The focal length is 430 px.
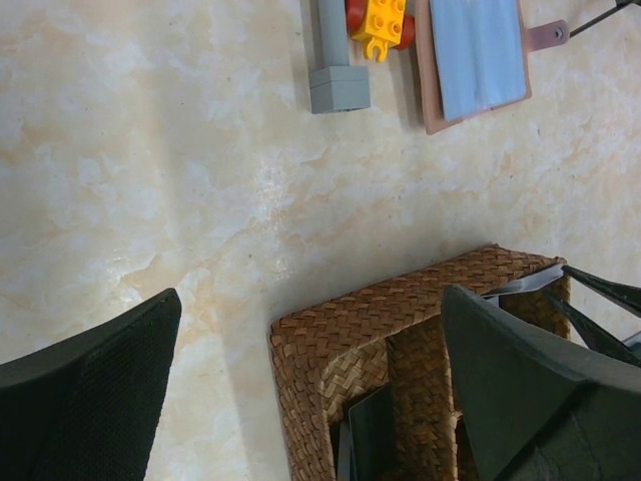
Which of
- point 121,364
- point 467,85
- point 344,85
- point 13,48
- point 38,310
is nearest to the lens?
point 121,364

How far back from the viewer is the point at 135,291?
284 millimetres

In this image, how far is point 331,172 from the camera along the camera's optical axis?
0.342 metres

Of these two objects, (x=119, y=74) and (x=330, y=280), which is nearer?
(x=119, y=74)

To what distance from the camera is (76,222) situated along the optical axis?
0.261m

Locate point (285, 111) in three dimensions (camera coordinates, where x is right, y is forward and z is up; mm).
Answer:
(-25, 316, 94)

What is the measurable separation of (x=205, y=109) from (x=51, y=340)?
176 mm

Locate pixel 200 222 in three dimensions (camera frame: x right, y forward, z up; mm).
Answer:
(-83, 298, 12)

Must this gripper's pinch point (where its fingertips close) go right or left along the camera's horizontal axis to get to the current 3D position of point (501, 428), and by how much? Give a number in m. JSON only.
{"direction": "right", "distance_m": 0.045}

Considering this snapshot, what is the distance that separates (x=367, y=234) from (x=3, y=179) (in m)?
0.256

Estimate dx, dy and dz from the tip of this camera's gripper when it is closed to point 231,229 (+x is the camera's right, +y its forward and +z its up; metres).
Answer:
(-0.061, 0.161, 0.027)

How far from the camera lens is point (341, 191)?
0.349 meters

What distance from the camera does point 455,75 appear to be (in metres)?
0.362

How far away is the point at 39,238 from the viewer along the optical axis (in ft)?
0.829

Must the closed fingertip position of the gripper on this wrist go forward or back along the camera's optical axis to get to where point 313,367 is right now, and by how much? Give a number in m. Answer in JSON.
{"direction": "forward", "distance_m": 0.126}

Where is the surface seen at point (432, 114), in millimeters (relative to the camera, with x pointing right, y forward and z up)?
(91, 355, 103)

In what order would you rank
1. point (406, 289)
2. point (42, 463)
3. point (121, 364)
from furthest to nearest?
1. point (406, 289)
2. point (121, 364)
3. point (42, 463)

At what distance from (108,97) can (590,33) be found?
19.49 inches

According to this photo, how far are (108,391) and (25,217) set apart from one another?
0.204 metres

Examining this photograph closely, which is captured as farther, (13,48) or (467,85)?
(467,85)

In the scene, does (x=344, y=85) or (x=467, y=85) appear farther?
(x=467, y=85)

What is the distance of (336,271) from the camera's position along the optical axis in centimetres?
35.8

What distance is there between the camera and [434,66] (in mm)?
345

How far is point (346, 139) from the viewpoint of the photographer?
344 mm

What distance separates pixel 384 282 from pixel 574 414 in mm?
303

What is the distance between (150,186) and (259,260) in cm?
9.3

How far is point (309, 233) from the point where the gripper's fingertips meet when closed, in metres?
0.194
